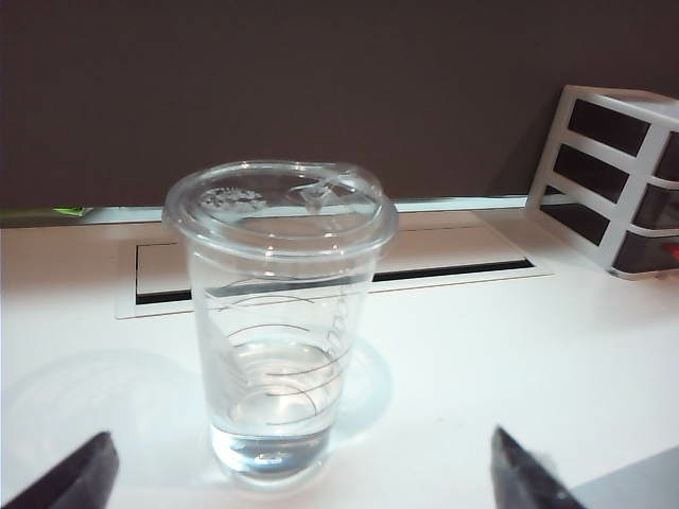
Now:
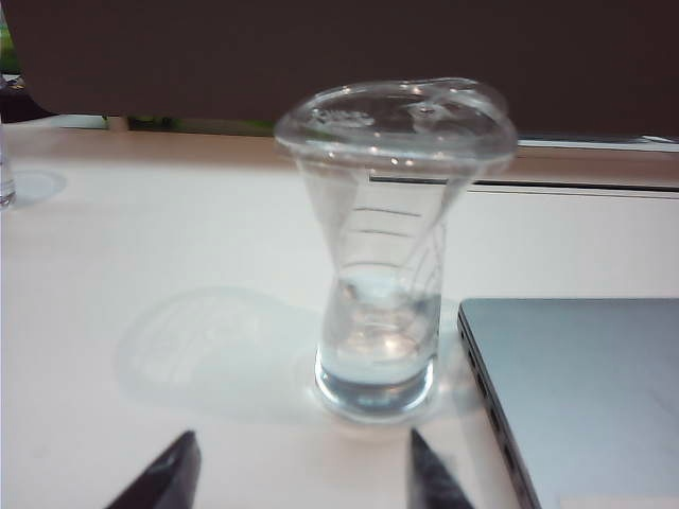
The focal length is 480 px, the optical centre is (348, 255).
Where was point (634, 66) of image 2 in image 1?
[439, 126]
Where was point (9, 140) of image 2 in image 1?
out of view
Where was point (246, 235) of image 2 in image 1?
out of view
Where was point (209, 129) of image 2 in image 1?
out of view
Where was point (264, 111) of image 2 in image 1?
out of view
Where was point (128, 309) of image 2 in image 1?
out of view
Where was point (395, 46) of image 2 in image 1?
[161, 104]
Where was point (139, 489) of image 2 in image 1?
on the gripper
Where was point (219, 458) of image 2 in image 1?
out of view
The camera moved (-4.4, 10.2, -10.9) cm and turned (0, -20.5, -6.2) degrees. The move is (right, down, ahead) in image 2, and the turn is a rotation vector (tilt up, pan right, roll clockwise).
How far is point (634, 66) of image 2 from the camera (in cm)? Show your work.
Match in image 1: (439, 126)
Lens distortion: small
Corrected for the turn = (439, 126) rotated by (0, 20.5, 6.2) degrees = (656, 129)
Shift in y = 129 - 66 = 63 px
Pixels from centre = 129 - 255 = -126 px
Depth = (focal length · move down - pixels from centre · move ahead) / shift = (480 · 10.2 - (-126) · (-10.9)) / 63 = (4896 - 1373.4) / 63 = 3522.6 / 63 = 55.9 cm
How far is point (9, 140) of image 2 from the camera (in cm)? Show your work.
Match in image 1: out of view, so can't triangulate
Depth by eye ≈ 58.0 cm
